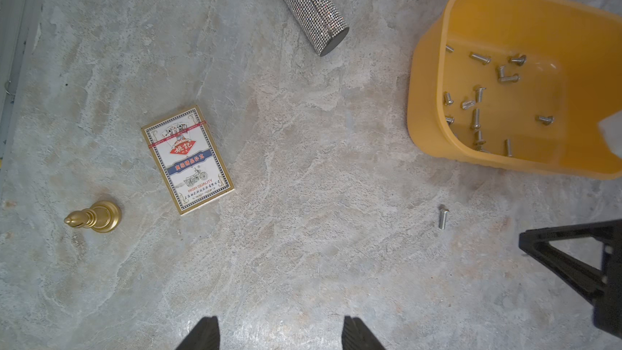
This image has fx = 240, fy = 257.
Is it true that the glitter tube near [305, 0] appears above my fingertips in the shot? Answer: Yes.
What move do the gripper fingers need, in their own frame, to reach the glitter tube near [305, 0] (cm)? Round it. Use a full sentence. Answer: The three-part move needed to put the fingertips on the glitter tube near [305, 0] is 2 cm to the right, 13 cm up and 22 cm forward.
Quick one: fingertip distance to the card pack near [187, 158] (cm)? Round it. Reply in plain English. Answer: Distance from the fingertips to the card pack near [187, 158]: 18 cm.
